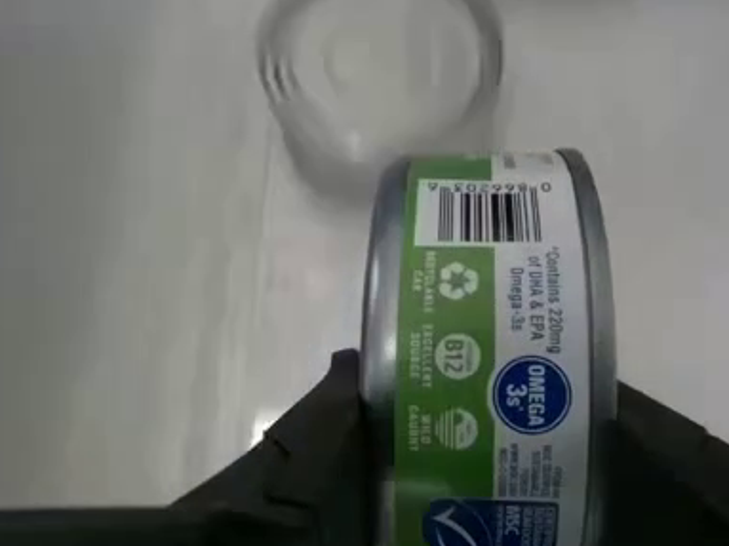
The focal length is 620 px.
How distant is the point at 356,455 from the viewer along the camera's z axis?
75 mm

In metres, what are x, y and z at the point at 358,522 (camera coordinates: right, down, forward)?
(-0.001, 0.032, 0.078)

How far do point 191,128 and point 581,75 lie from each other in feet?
0.510

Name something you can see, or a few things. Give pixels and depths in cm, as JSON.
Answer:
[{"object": "held tin", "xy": [493, 390], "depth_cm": 7.6}]

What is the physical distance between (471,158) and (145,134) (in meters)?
0.181

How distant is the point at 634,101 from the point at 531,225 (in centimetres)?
18.5

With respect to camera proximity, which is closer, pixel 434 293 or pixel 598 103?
pixel 434 293

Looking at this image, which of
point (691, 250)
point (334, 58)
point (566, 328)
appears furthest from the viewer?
point (334, 58)

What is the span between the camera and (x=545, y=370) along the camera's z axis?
0.076 meters

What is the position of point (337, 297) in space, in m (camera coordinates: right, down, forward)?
(-0.009, 0.009, 0.221)

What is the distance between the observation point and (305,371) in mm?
214

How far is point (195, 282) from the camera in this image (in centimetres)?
22.5

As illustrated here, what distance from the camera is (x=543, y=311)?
3.09 inches

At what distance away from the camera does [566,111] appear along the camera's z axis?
9.38 inches

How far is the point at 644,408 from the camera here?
8.0 cm

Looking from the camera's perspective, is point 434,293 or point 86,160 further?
point 86,160

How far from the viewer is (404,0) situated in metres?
0.256

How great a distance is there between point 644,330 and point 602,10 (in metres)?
0.136
